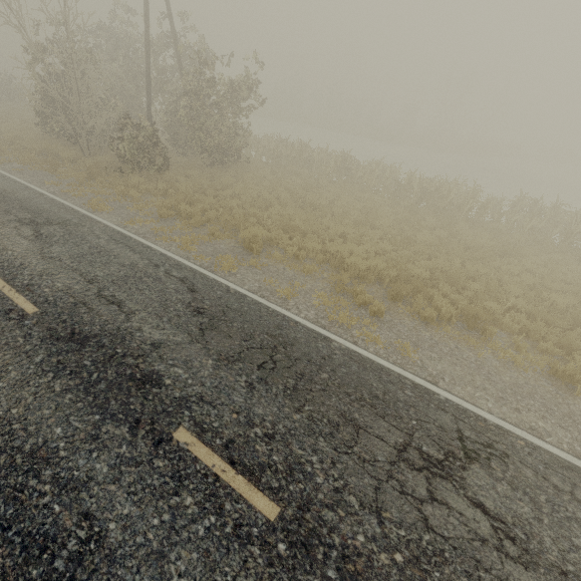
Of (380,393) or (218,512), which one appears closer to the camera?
(218,512)

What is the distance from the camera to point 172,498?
3.83 metres

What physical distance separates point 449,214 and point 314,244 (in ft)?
31.2

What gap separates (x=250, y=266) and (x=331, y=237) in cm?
400

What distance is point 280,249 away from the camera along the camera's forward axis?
10752 mm

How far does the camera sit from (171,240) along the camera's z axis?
1007cm

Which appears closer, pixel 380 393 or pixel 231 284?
pixel 380 393

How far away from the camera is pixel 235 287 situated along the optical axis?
26.6 feet

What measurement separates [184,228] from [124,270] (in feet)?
11.4

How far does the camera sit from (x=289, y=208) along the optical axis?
14250 mm

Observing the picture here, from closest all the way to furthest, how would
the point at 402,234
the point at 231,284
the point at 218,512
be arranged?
1. the point at 218,512
2. the point at 231,284
3. the point at 402,234

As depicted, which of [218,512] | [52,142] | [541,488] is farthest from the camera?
[52,142]

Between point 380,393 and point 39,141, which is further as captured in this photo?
point 39,141

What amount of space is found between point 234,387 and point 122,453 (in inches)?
72.1

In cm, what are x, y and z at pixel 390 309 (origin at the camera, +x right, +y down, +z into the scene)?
(264, 50, 859)

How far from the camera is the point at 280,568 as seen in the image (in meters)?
3.44

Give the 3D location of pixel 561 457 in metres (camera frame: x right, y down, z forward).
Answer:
(4.36, 2.70, 5.30)

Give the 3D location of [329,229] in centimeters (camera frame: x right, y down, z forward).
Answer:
(151, -240, 1257)

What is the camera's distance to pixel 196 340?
20.2 ft

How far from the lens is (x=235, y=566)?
3.39 m

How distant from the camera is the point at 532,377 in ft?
23.4
